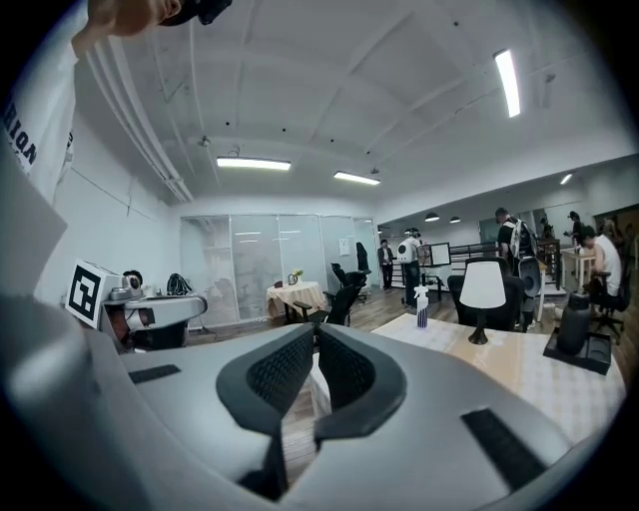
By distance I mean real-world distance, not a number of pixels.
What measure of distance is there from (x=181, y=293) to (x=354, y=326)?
319.6 centimetres

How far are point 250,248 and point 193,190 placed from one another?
1.934 metres

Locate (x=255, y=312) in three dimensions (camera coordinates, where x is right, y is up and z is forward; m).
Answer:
(-1.383, -1.401, 3.156)

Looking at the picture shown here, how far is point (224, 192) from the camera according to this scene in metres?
3.078

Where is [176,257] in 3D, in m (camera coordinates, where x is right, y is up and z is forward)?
(-2.979, -0.144, 2.539)

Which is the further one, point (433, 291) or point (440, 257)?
point (433, 291)

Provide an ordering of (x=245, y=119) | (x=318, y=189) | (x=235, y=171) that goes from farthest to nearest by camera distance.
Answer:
(x=318, y=189)
(x=235, y=171)
(x=245, y=119)

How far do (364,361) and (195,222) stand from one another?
12.784ft

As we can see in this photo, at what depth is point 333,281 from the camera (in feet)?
13.286

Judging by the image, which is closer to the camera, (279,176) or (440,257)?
(440,257)

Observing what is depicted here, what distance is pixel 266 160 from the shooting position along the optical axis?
7.373 ft

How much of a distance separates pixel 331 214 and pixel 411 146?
2820mm

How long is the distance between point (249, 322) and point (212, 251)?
177.8 cm

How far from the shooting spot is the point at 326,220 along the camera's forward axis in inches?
164.21

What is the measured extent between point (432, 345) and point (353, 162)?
416.2 cm

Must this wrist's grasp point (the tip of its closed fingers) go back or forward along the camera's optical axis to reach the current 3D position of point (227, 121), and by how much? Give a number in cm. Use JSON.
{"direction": "forward", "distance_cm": 188.3}

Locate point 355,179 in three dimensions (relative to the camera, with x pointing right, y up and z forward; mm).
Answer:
(887, 1605, 3111)

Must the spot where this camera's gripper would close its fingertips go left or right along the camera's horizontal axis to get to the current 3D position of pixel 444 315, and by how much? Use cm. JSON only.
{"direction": "right", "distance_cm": 227.7}

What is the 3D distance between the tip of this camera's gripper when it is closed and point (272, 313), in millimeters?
3381

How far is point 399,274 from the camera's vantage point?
484.7cm

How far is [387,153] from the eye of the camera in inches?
133.68

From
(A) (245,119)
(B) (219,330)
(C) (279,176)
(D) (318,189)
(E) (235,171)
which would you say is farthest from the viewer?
(D) (318,189)

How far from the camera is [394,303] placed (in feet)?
10.655

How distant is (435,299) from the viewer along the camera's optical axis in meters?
2.847

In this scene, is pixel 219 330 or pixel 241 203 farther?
pixel 241 203

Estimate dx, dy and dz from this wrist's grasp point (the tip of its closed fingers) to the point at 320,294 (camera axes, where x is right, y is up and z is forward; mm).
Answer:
(100, -771, 2673)

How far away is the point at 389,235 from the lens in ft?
20.981
